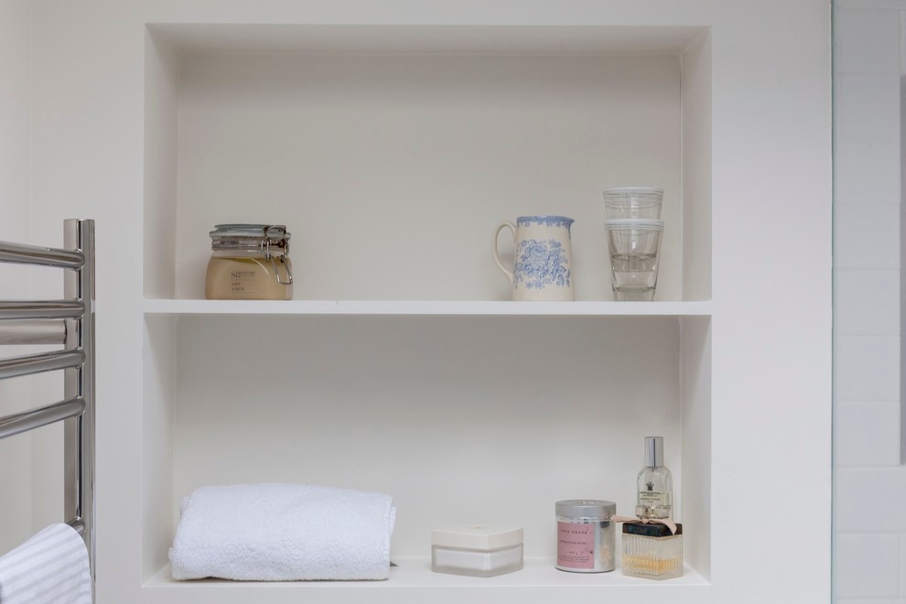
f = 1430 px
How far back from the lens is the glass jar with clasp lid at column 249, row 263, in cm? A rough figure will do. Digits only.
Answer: 171
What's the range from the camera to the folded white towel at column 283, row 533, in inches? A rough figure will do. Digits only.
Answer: 65
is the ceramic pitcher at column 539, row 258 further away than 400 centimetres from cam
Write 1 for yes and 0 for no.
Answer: 0
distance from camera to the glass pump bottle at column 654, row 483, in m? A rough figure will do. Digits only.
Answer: 1.72
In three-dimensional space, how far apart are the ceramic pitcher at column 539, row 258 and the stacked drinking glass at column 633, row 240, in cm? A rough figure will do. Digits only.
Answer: 12
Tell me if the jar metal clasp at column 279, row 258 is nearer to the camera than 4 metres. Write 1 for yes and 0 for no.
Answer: 1
